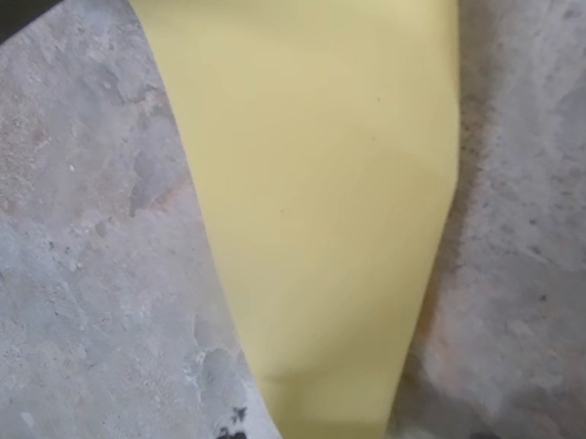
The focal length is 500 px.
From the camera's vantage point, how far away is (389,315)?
4.10 inches

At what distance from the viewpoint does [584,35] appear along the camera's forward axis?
72mm

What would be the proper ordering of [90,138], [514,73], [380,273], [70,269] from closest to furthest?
[514,73], [380,273], [90,138], [70,269]

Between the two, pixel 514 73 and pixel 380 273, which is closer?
pixel 514 73

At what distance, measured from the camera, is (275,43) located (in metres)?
0.102

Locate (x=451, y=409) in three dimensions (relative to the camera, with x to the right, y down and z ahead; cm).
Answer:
(3.3, 3.6, 10.5)

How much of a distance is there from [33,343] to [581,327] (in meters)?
0.187

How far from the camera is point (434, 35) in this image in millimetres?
83

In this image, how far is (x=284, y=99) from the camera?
0.343ft

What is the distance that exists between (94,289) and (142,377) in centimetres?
3.0

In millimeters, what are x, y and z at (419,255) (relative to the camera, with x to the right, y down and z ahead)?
(25, 6, 97)

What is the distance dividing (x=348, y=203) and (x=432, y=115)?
2.5 cm

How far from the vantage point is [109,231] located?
157mm

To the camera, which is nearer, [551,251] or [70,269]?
[551,251]

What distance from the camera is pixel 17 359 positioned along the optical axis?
0.696 feet

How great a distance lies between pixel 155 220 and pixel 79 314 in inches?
2.14

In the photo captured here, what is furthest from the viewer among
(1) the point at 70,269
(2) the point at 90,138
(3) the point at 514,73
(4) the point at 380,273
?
(1) the point at 70,269

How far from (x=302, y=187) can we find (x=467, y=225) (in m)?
0.036

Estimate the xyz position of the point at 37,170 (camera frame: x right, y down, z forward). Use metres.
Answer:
(-0.080, -0.016, 0.172)

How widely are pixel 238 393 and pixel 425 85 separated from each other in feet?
0.307

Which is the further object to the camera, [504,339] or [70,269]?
[70,269]

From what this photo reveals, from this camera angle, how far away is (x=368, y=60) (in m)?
0.091

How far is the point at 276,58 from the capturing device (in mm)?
103
